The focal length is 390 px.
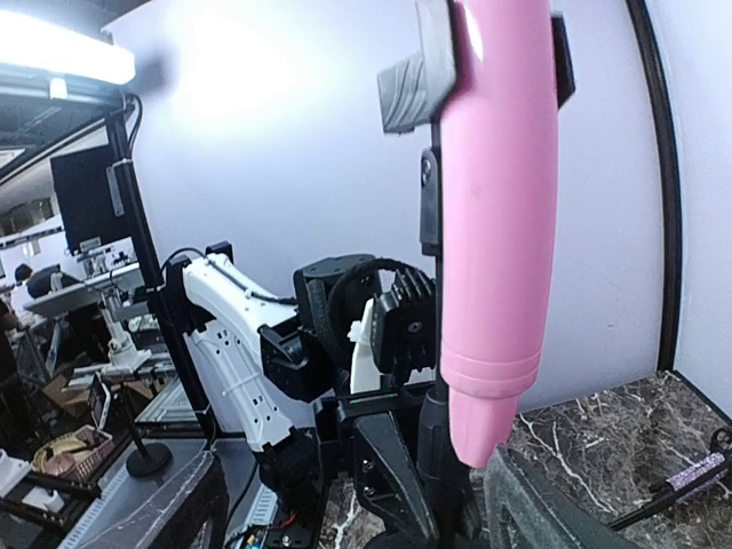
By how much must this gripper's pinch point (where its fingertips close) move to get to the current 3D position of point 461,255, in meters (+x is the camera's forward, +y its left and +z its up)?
(0.021, -0.032, 0.058)

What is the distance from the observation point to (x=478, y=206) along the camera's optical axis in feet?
0.35

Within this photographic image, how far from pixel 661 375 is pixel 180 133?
1049mm

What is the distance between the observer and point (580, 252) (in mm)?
633

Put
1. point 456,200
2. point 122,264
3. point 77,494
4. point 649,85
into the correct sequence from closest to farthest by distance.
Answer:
1. point 456,200
2. point 649,85
3. point 77,494
4. point 122,264

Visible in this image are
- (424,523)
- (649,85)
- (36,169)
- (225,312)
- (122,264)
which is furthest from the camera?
(36,169)

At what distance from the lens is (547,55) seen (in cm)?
9.1

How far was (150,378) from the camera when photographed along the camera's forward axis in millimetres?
1159

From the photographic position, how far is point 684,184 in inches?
21.15

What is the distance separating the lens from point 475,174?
10.5cm

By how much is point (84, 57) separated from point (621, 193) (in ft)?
3.02

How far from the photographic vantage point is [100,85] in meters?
0.50

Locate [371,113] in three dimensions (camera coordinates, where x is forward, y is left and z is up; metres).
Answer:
(0.602, -0.026, 0.263)

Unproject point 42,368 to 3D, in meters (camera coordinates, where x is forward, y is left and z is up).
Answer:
(2.531, 2.649, -0.792)

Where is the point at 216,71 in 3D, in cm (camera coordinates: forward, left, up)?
(59.8, 24.4, 35.9)

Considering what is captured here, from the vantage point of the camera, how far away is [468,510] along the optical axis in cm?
15.8

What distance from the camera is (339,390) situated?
0.28 metres

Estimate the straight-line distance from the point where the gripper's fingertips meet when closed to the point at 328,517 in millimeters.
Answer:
541

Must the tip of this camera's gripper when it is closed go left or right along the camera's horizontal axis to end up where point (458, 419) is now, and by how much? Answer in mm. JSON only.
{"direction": "right", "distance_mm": 38}

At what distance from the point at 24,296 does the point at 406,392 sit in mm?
3627

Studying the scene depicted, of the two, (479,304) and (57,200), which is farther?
(57,200)

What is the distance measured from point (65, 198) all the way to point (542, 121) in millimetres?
906

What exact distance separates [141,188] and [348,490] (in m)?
0.67

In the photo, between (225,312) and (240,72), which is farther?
(240,72)

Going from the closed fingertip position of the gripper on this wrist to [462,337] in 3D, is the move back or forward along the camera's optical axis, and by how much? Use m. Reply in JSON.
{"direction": "forward", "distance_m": 0.029}

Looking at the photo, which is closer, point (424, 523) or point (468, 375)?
point (468, 375)

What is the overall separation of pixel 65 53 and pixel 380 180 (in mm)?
534
